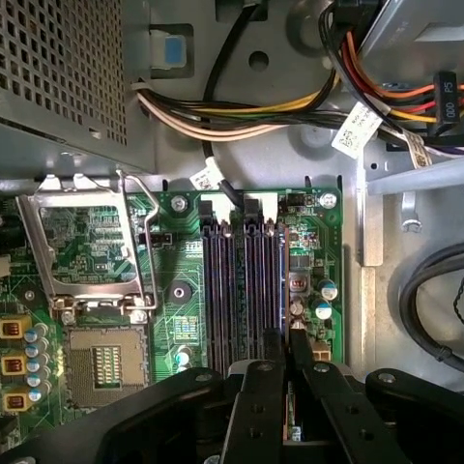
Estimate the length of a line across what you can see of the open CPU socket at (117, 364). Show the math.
Actual size ≈ 4.1 cm
Edges: (66, 369), (147, 362)
Apparent size = √((147 - 66)² + (369 - 362)²) = 81 px
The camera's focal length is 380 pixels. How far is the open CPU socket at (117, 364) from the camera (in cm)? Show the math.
Depth = focal length × actual size / apparent size = 380 × 4.1 / 81 = 19.2 cm
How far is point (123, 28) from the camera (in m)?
0.15
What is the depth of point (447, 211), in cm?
19.7
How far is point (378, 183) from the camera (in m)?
0.16
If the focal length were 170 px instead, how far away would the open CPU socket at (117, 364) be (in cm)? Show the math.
Depth = focal length × actual size / apparent size = 170 × 4.1 / 81 = 8.6 cm
